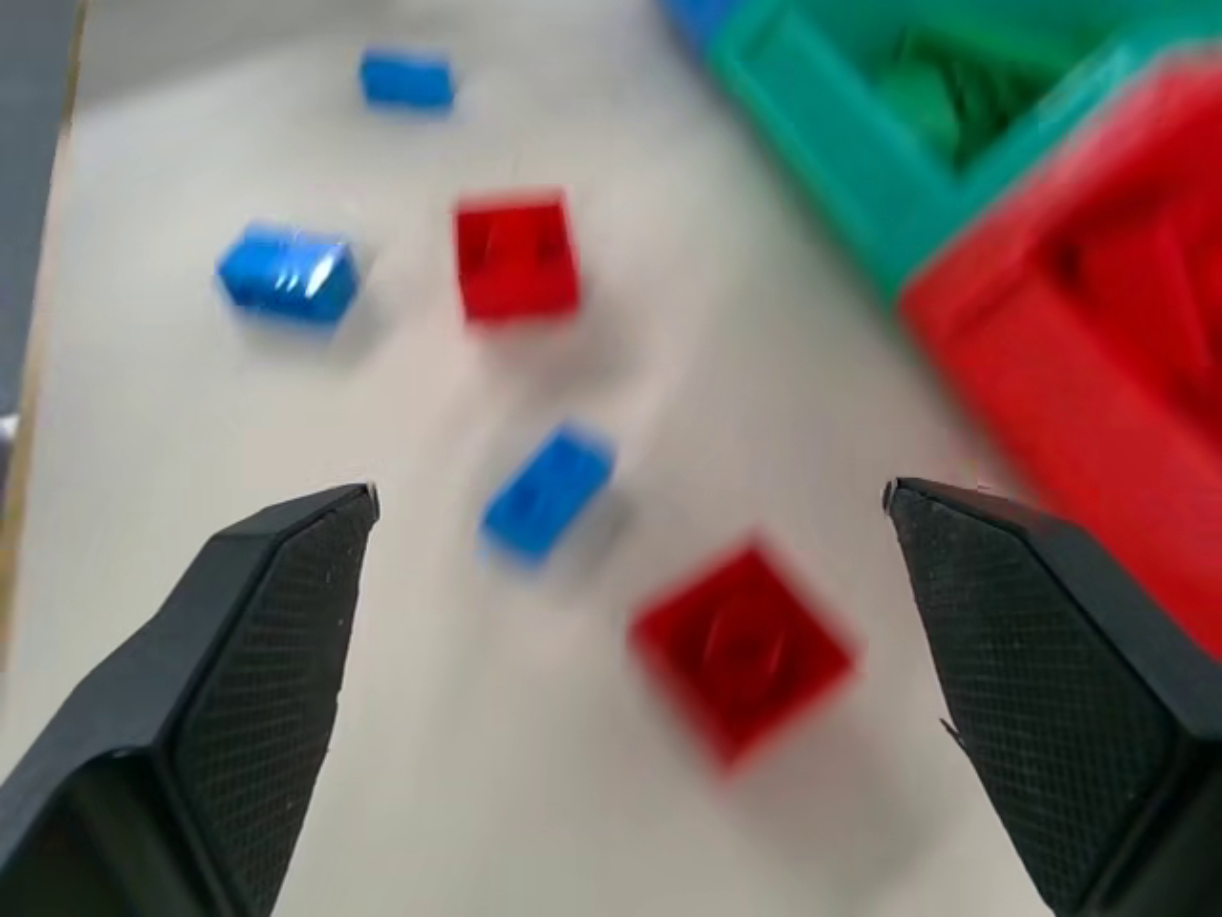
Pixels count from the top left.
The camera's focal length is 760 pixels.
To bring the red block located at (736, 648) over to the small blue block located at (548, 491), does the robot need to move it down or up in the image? Up
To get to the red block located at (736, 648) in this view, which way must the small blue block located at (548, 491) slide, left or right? Right
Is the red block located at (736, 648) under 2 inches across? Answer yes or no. Yes
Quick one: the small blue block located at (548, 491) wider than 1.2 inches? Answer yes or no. No
